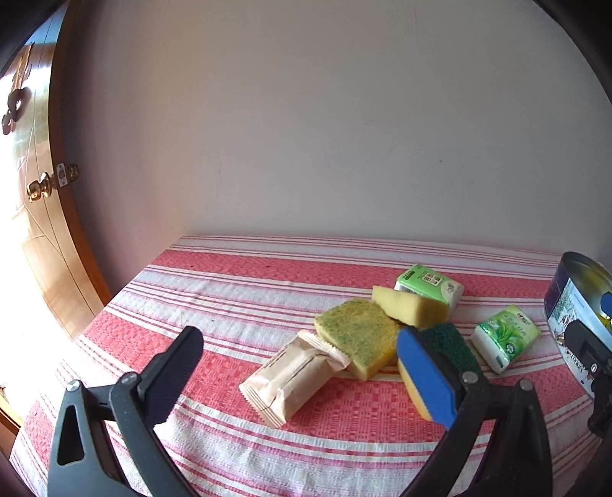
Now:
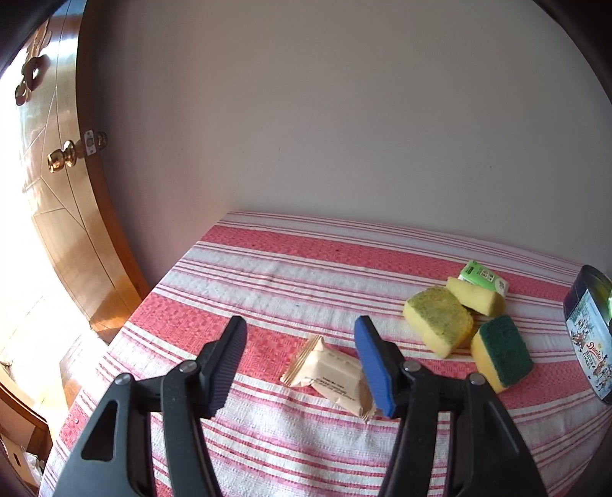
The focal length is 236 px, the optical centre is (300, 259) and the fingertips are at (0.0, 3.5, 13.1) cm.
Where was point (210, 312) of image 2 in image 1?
[141, 326]
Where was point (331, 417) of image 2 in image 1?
[217, 428]
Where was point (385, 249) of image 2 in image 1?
[319, 261]
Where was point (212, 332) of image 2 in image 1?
[139, 343]
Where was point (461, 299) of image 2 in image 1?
[387, 310]
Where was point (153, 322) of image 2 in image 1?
[98, 334]
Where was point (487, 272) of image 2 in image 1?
[432, 275]
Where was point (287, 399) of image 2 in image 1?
[181, 406]
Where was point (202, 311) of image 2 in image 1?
[136, 326]
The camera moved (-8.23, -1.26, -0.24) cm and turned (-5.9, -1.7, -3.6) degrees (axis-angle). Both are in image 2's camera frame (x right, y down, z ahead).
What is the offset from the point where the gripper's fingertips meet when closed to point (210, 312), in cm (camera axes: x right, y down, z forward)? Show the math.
In image 1: (141, 326)
Lens distortion: too large to triangulate
Estimated depth: about 22.5 cm
Right of the camera: about -9.3 cm
Down from the camera: about 5.4 cm
Offset = (right, down, depth) - fingertips = (-9.3, 5.4, 22.5) - (0.0, 3.5, 13.1) = (-9.3, 1.9, 9.4) cm
Would the fingertips close on that exact spot? no
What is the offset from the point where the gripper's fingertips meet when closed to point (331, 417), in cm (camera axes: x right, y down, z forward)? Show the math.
In image 1: (217, 428)
Lens distortion: too large to triangulate
Estimated depth: about 14.1 cm
Right of the camera: about 2.2 cm
Down from the camera: about 11.4 cm
Offset = (right, down, depth) - fingertips = (2.2, 11.4, 14.1) - (0.0, 3.5, 13.1) = (2.2, 7.9, 1.0) cm
Would the fingertips close on that exact spot? no
